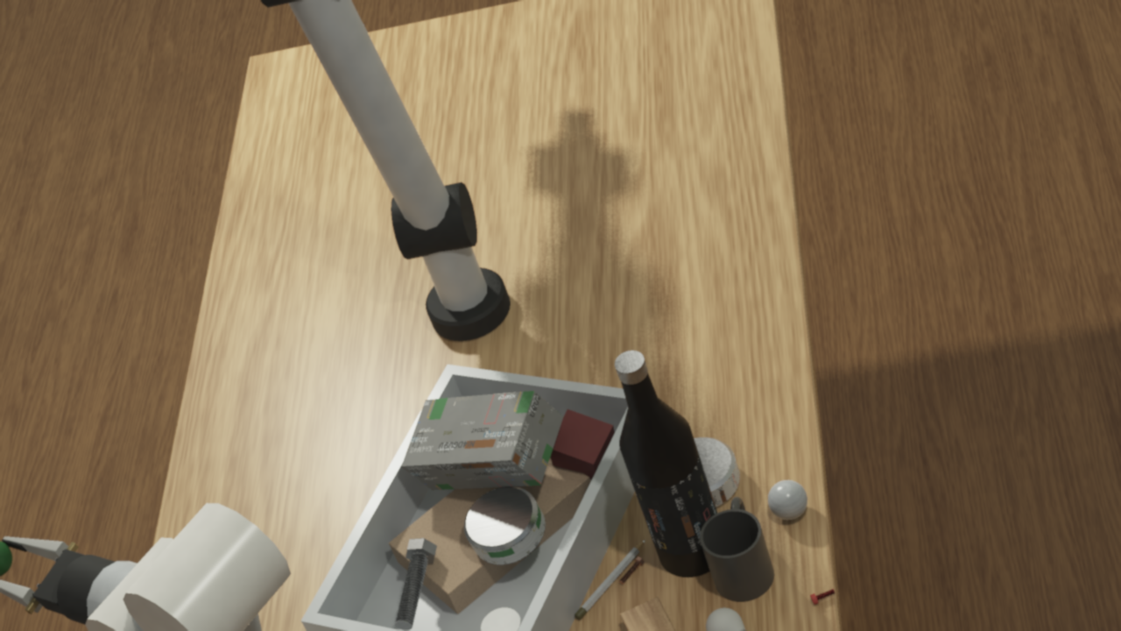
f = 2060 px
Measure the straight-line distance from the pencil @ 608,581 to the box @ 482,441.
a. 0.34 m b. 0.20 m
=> b
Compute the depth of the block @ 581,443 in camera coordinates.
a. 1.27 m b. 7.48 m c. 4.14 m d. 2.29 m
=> d
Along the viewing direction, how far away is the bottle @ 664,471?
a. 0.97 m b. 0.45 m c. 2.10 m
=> c
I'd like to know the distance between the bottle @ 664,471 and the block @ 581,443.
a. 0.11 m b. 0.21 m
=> b
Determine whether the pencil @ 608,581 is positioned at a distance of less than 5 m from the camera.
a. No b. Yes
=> b
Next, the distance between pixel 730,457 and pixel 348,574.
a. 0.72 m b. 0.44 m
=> b
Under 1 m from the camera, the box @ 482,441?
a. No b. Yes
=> a
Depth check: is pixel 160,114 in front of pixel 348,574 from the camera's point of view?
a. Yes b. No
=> b
